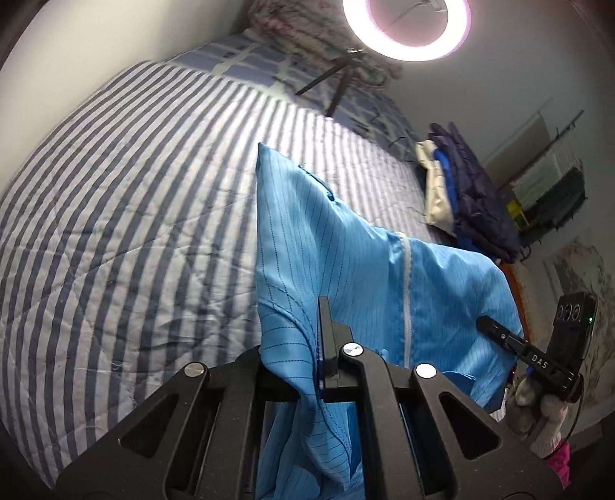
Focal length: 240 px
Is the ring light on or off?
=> The ring light is on.
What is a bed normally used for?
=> Sleeping or resting
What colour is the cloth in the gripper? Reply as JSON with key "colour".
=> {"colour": "blue"}
Looking at this photo, what's the depth of the striped bedspread at (135, 192)? Use cm. Leave out the unit.
=> 18.9
